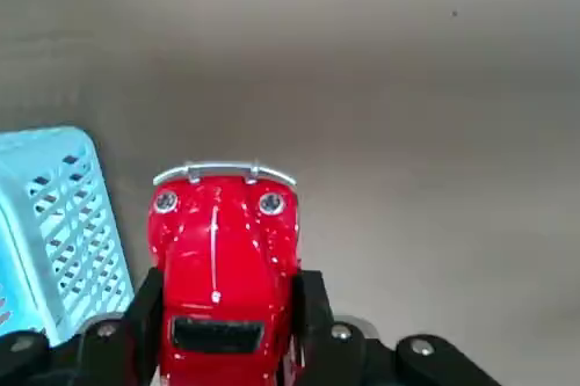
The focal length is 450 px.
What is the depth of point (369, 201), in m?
0.477
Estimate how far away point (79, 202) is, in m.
0.450
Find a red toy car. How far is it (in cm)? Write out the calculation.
Pixel: (222, 217)
Endpoints: (164, 291), (290, 288)
Span in pixels = sqrt((290 - 164)^2 + (291 - 288)^2) = 126 px
Actual span ≈ 3.6 cm
Distance = focal length * actual span / span in pixels = 450 * 3.6 / 126 = 12.9 cm
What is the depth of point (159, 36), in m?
0.455
